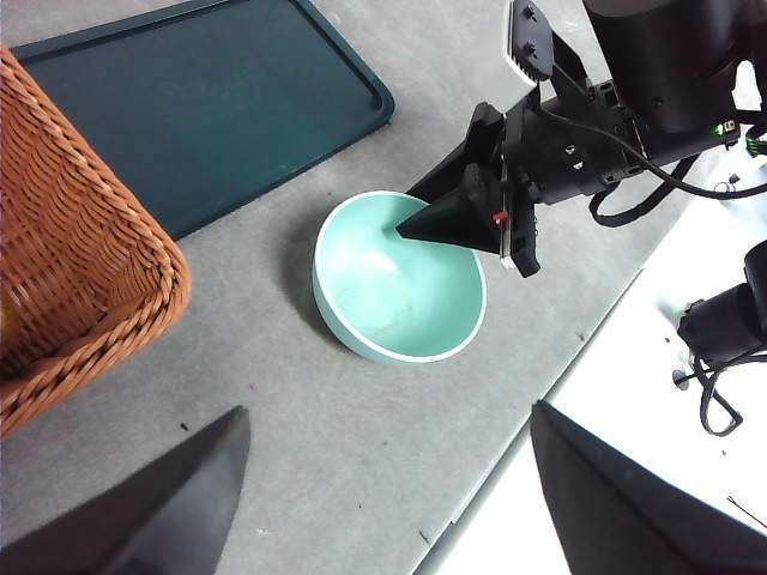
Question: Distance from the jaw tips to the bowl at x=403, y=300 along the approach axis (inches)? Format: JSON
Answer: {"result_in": 10.4}

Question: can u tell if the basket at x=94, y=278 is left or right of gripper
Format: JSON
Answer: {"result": "left"}

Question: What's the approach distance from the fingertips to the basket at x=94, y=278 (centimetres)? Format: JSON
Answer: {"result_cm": 18.0}

